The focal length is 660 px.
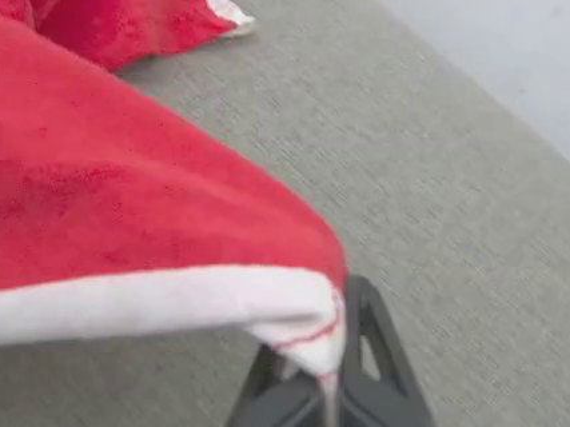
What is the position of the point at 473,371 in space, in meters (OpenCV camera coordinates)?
(0.068, 0.057, 0.229)

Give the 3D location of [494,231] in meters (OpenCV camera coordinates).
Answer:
(0.093, 0.008, 0.284)

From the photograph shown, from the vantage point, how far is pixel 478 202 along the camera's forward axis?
0.962 ft

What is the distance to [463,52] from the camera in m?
0.483

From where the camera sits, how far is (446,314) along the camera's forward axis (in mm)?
243

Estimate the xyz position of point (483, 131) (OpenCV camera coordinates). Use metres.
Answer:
(0.103, -0.042, 0.333)

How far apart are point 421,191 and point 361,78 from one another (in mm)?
75

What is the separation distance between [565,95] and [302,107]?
0.234 meters

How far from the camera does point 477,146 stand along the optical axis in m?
0.324

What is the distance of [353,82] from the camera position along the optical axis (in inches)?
12.79

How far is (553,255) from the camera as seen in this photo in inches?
11.17

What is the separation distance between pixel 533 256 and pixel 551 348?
48 mm

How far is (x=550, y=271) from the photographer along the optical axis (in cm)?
27.7

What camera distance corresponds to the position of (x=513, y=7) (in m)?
0.442

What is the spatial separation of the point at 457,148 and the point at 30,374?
0.216 meters

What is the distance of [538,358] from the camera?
0.241 m
